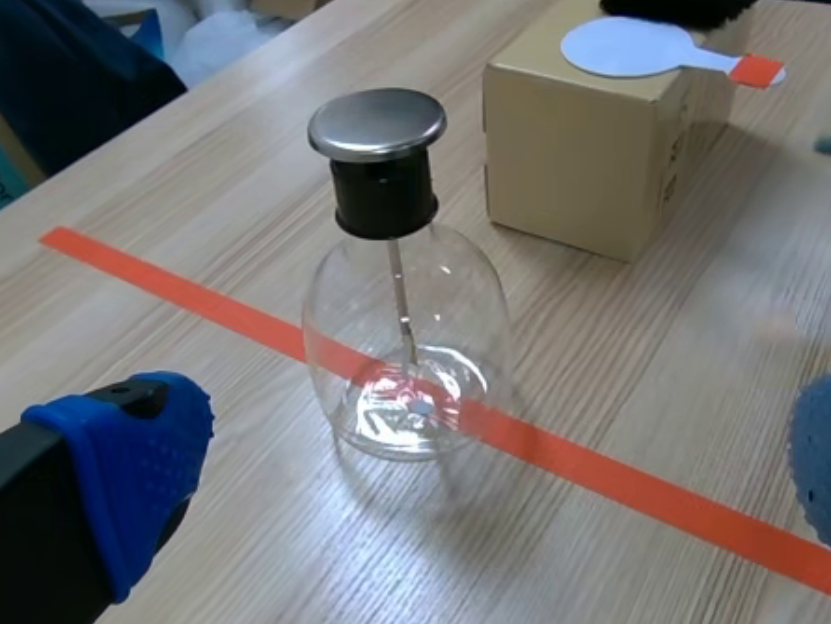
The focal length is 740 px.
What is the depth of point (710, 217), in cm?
44.7
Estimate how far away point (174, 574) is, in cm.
31.9
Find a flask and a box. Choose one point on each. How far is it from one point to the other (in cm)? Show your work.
Flask: pixel (403, 362), depth ≈ 30.6 cm
Box: pixel (578, 144), depth ≈ 39.0 cm
Difference across the image ≈ 14.7 cm
Depth difference = 39.0 - 30.6 = 8.4 cm
Total distance = √(difference across the image² + depth difference²) = √(14.7² + 8.4²) = 16.9 cm
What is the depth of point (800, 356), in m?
0.365
